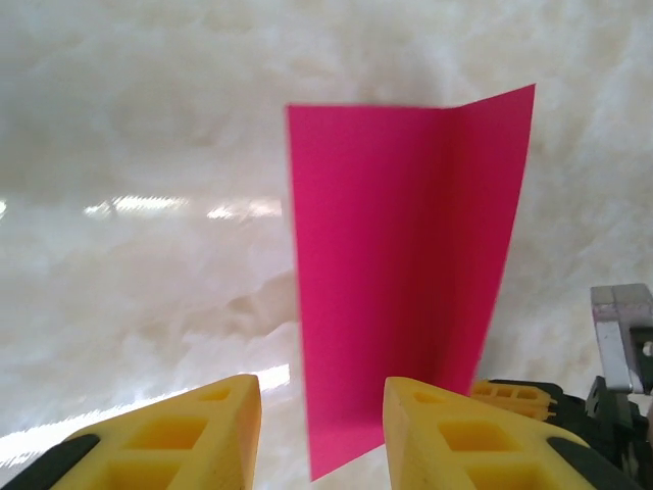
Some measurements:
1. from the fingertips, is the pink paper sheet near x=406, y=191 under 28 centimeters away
yes
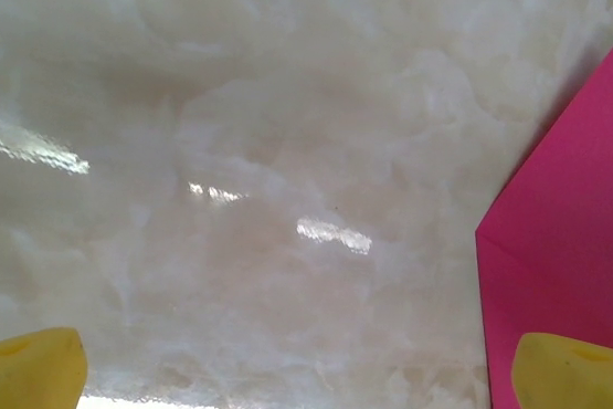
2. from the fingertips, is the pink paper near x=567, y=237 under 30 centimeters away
yes
